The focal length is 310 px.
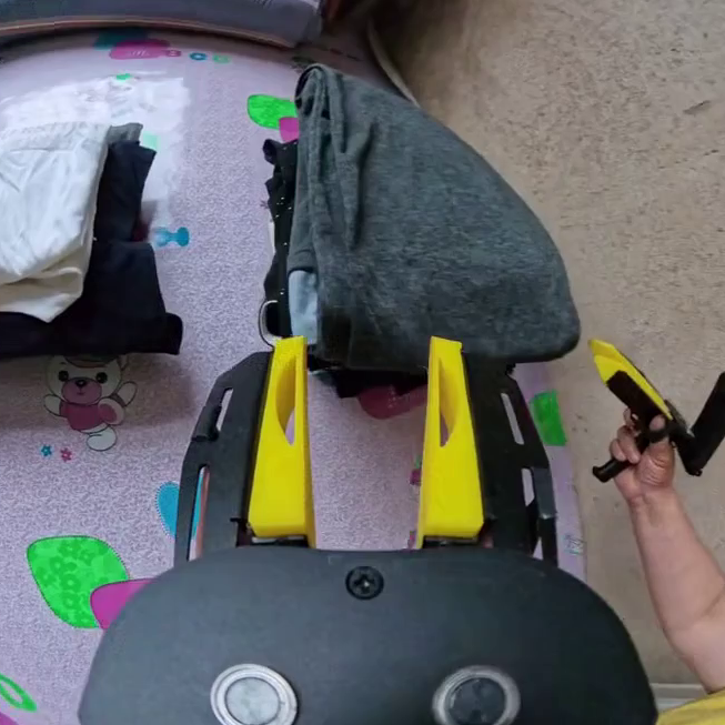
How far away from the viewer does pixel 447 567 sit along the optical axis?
49mm

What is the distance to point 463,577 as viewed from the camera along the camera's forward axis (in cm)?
4.7

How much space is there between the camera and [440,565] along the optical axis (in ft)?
0.163

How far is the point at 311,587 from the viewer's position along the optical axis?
0.155 feet

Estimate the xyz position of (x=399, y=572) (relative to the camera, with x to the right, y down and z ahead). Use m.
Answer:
(0.006, 0.038, 0.049)

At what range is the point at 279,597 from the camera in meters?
0.046

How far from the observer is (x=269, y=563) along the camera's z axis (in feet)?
0.167

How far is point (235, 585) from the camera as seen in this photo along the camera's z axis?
1.84 inches

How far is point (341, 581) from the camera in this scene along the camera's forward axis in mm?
48

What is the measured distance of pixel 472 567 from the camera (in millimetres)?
49
